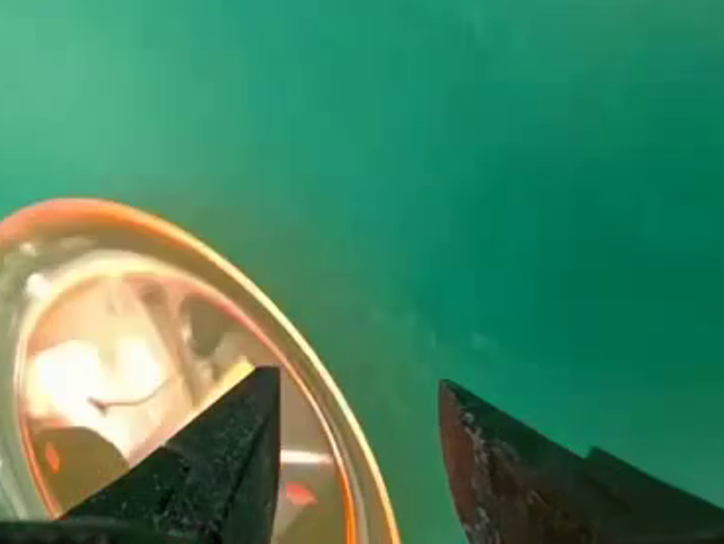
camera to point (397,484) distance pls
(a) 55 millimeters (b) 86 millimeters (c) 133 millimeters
c

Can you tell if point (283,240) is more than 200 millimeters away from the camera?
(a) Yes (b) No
b

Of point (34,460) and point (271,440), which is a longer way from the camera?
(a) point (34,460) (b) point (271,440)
a

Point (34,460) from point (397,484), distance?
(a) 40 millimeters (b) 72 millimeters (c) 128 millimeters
c

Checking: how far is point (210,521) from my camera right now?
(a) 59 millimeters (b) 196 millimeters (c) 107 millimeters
a

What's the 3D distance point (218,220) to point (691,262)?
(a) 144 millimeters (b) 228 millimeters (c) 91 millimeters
c

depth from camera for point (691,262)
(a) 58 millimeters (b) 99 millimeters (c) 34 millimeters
b

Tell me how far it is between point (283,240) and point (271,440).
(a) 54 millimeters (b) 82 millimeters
a

